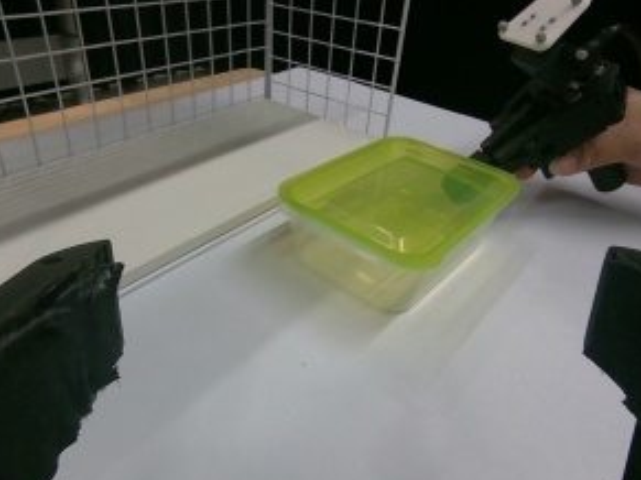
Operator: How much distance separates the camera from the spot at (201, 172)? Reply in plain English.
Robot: I'd say 0.379 m.
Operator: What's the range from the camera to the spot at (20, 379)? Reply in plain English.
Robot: Roughly 0.060 m from the viewpoint.
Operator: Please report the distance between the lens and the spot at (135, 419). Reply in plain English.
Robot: Close to 0.210 m.
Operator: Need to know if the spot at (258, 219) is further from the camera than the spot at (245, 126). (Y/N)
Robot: N.
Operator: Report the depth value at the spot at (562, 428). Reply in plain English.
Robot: I'd estimate 0.228 m.
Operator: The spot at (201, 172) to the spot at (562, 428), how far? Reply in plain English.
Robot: Straight line: 0.295 m.
